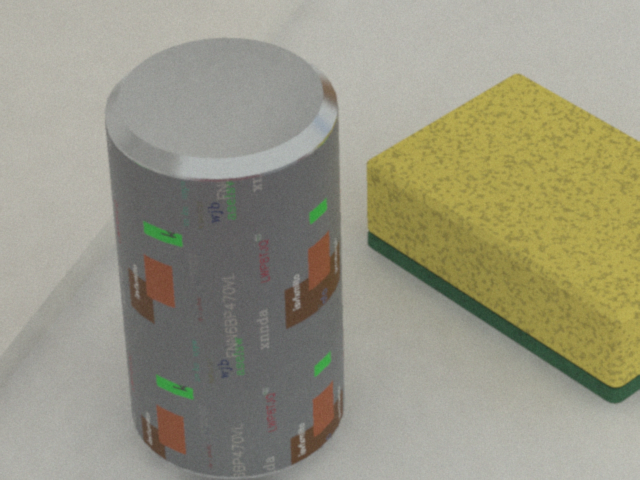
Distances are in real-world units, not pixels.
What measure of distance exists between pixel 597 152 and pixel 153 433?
178 millimetres

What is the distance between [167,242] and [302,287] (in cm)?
4.3

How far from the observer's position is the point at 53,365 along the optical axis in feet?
2.718

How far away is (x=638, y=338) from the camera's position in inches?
31.36

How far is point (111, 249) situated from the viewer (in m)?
0.873

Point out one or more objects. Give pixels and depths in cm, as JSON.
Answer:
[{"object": "can", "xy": [229, 254], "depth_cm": 72.6}]

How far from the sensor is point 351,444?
797mm

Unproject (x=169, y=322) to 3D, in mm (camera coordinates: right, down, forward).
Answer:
(-43, 24, 747)

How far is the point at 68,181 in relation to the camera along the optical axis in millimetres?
883

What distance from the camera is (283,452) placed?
77.8 cm

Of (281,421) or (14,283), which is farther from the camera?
(14,283)

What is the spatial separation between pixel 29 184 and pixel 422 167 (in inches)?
5.40

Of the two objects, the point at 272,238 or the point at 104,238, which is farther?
the point at 104,238

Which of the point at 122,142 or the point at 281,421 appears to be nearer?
the point at 122,142

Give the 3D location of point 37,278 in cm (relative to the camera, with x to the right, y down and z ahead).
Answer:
(-9.2, 1.3, 84.3)

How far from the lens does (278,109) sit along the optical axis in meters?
0.727

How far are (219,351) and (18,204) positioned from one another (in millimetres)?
151

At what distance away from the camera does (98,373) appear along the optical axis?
32.49 inches
